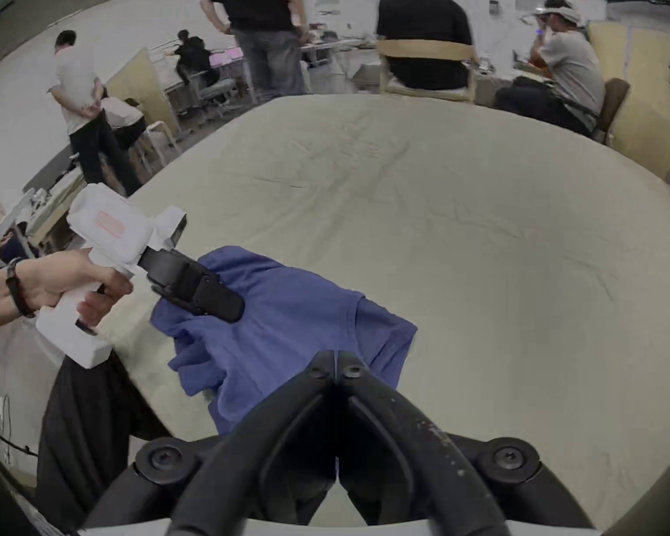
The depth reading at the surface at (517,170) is 410mm.
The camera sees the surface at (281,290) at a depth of 270mm.
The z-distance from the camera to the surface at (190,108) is 3433mm.
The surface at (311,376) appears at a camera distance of 84mm.
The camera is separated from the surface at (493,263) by 291mm.
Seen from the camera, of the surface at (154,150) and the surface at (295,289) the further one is the surface at (154,150).
